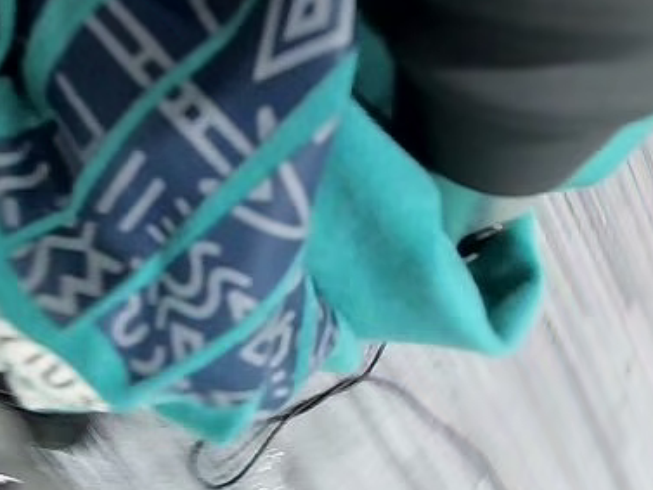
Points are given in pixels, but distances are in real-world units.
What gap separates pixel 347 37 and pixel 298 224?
0.114 feet

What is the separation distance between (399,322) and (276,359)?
0.026 m

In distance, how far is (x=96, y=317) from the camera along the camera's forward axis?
0.094 m

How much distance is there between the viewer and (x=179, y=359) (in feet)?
0.348

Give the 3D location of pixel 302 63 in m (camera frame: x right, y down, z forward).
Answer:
(-0.004, -0.032, 0.090)

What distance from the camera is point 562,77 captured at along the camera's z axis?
94 millimetres

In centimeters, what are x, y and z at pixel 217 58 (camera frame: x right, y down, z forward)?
(-1.9, -3.2, 8.5)

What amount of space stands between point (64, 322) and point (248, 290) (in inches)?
1.43

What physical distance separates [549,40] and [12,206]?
0.316 ft

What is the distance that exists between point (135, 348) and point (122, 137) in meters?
0.045

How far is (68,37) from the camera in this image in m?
0.086

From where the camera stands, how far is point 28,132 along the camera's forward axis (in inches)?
3.31

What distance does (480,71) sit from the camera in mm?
102

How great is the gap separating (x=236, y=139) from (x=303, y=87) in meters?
0.020

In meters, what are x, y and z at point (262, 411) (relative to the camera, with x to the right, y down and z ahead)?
(-0.015, 0.037, 0.121)

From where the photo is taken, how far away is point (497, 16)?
0.098m

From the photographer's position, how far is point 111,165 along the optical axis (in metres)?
0.082

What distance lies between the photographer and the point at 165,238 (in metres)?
0.086
